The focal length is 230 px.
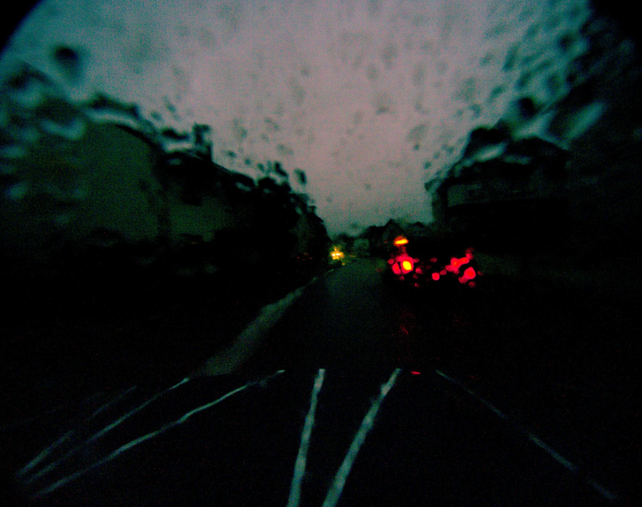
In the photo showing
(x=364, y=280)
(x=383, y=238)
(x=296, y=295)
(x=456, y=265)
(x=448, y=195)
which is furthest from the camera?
(x=383, y=238)

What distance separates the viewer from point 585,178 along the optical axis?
1002 centimetres

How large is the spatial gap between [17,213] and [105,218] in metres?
4.89

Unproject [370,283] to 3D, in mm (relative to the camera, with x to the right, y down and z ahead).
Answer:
(2644, 1494, 12349)

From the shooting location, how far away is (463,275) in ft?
21.0

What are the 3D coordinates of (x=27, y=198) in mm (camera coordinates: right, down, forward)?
(-13272, -2595, 10150)

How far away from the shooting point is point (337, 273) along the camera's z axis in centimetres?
1846

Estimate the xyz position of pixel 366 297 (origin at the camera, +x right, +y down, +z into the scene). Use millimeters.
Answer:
(1698, 1588, 8654)

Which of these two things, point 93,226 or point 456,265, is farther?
point 93,226

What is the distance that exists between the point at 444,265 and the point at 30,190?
17290 mm

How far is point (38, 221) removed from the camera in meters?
10.1

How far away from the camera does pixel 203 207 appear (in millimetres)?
11852

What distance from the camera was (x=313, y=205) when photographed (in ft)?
158

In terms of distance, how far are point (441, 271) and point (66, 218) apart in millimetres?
15129

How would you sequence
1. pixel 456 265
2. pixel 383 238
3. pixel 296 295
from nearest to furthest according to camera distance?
pixel 456 265 < pixel 296 295 < pixel 383 238

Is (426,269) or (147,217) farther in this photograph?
(147,217)

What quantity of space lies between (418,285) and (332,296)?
3564 millimetres

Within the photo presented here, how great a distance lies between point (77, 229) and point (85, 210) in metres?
0.94

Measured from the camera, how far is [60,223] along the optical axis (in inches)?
391

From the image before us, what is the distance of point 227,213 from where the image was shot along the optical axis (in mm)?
13948

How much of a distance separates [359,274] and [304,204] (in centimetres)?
2210

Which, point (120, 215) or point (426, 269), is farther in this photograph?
point (120, 215)

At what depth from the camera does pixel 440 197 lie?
25.0 m
